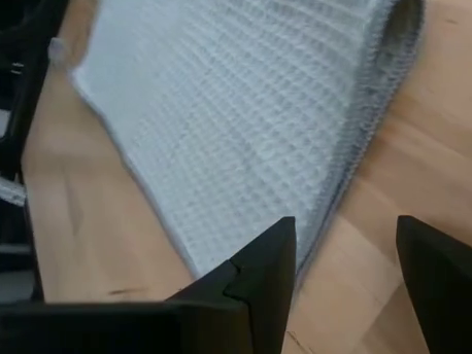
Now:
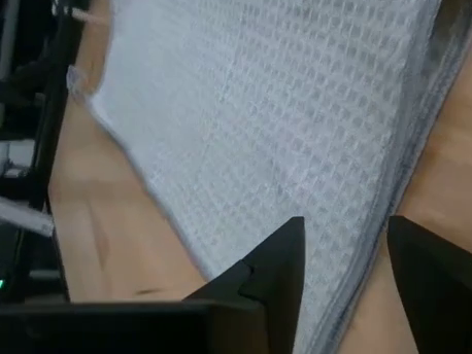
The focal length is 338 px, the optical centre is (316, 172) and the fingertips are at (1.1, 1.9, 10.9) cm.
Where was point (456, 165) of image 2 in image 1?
[399, 152]
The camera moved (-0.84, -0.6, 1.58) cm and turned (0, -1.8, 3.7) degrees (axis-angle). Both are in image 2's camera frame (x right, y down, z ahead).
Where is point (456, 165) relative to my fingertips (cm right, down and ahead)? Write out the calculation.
In image 1: (399, 152)
Lens distortion: small
Without the rotation = (399, 152) rotated by (0, 1.8, -3.7) degrees = (409, 146)
Parallax in x = 409 − 456 = -47 px
Pixels from centre = 409 − 316 = 93 px
Depth = (focal length × move right − pixels from centre × move ahead) ÷ parallax = (338 × (-0.84) − 93 × 1.58) ÷ (-47) = (-283.92 − 146.94) ÷ (-47) = -430.86 ÷ (-47) = 9.2 cm
Right of the camera = (x − centre x) × depth ÷ focal length = (456 − 316) × 9.2 ÷ 338 = 3.8 cm
Down from the camera = (y − centre y) × depth ÷ focal length = (165 − 172) × 9.2 ÷ 338 = -0.2 cm
From the fingertips = (right, down, depth) − fingertips = (3.8, -0.2, 9.2) − (1.1, 1.9, 10.9) = (2.7, -2.1, -1.7) cm
Is that point where the fingertips would close? no
